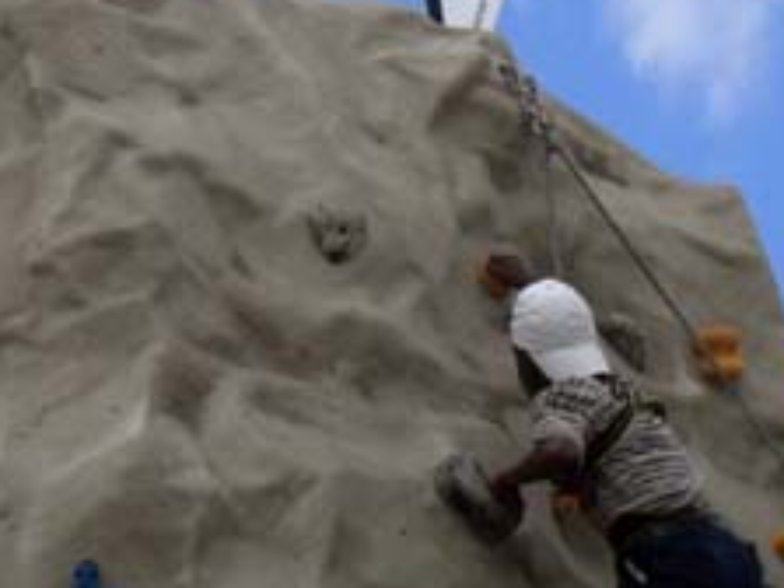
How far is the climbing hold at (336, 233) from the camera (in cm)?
800.1
